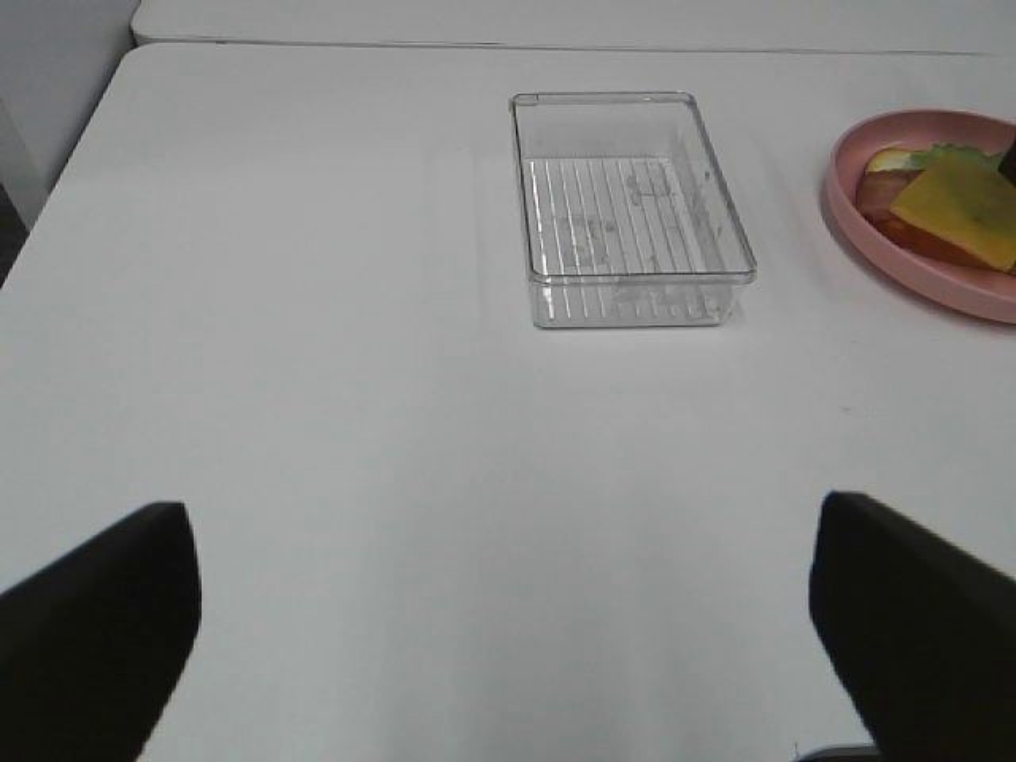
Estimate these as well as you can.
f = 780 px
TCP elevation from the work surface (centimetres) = 24.8
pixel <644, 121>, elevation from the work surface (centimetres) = 3.0
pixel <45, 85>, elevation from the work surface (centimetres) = 3.9
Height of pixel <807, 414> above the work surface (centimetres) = 0.0
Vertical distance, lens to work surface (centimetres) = 36.0
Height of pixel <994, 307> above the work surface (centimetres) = 2.0
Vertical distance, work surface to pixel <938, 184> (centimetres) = 3.7
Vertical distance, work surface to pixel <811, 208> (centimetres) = 0.0
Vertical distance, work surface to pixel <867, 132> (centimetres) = 2.5
